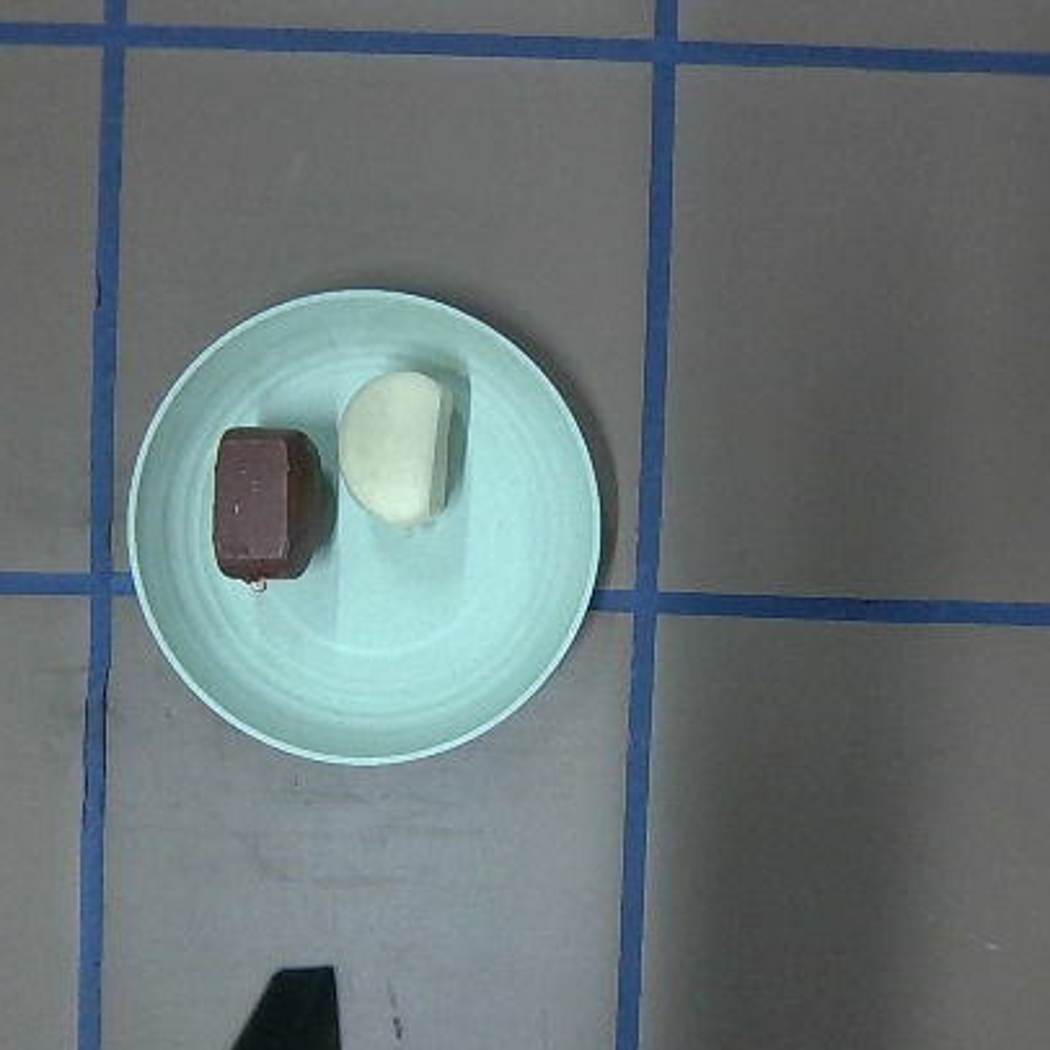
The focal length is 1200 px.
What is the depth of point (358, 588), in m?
0.53
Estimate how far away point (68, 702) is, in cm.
53.4
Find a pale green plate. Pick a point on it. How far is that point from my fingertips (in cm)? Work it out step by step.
Where the fingertips would meet: pixel (696, 992), depth ≈ 16.0 cm
Pale green plate: pixel (417, 634), depth ≈ 52.7 cm
Ahead = object depth - fingertip depth = 52.7 - 16.0 = 36.7 cm
Right of the fingertips ≈ -9.6 cm
Down from the fingertips ≈ -2.4 cm
Total distance = √(ahead² + right² + down²) = √(36.7² + (-9.6)² + (-2.4)²) = 38.0 cm
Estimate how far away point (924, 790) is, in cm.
53.1
